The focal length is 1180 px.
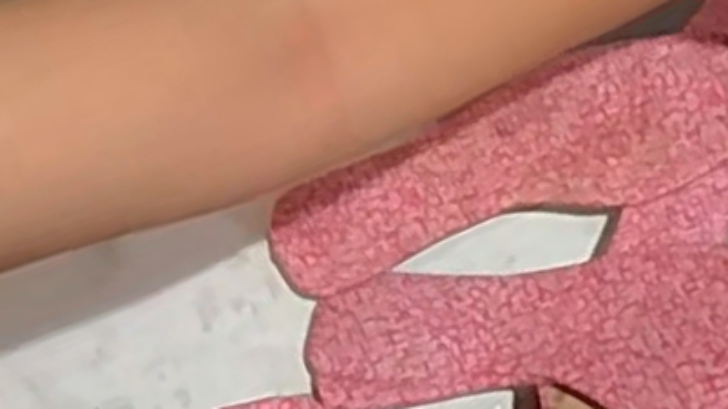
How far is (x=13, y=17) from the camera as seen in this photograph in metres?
0.298

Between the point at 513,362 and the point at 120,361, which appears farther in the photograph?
the point at 120,361

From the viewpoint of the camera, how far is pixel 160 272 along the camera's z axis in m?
0.590

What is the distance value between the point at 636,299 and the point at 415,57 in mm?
196

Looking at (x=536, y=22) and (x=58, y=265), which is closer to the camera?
(x=536, y=22)

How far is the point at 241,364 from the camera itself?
575mm

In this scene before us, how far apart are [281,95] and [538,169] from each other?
24.9 cm

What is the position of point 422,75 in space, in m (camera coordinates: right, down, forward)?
(0.019, -0.042, 0.386)

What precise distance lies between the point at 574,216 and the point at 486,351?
3.66 inches

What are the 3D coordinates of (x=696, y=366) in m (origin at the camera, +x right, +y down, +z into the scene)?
(0.139, 0.068, 0.490)

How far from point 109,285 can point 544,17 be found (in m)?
0.279

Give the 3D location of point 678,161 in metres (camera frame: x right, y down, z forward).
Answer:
(0.150, -0.020, 0.558)

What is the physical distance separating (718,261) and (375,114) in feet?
0.695

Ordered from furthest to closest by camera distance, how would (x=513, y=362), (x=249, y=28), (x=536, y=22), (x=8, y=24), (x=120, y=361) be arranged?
(x=120, y=361) → (x=513, y=362) → (x=536, y=22) → (x=249, y=28) → (x=8, y=24)

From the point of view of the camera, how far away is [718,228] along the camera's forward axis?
54.5cm

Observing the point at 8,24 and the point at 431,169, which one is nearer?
the point at 8,24

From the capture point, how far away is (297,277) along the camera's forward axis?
0.576 meters

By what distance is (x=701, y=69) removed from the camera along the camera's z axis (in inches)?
22.41

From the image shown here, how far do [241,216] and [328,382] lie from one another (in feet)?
0.315

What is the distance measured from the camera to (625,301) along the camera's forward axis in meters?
0.522

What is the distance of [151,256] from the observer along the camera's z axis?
587 mm

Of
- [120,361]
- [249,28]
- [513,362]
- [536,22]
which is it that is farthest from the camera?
[120,361]

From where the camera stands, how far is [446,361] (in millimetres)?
539
